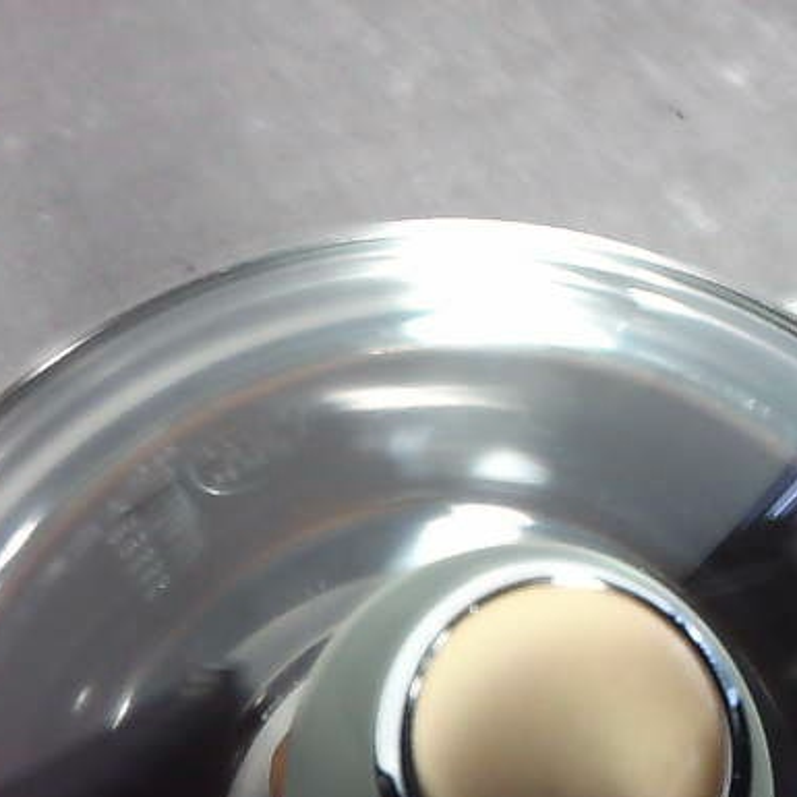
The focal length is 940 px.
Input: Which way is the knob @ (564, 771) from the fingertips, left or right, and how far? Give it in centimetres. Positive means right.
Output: 0.6
